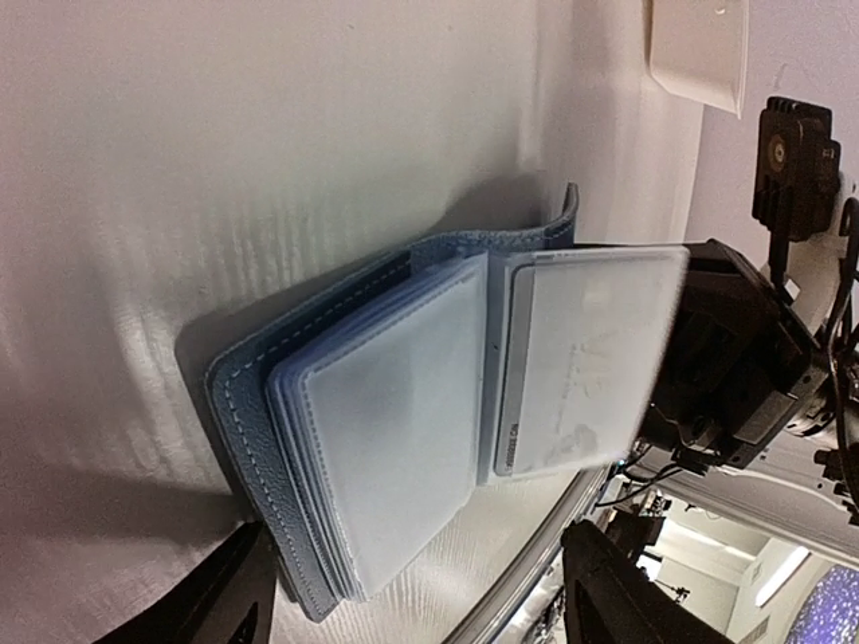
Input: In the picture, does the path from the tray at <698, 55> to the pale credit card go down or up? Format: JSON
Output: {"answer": "down"}
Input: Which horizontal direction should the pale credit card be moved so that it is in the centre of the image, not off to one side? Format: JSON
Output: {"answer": "left"}
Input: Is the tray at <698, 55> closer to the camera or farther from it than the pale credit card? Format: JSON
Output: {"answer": "farther"}
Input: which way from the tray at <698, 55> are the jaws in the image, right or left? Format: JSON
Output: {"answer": "left"}
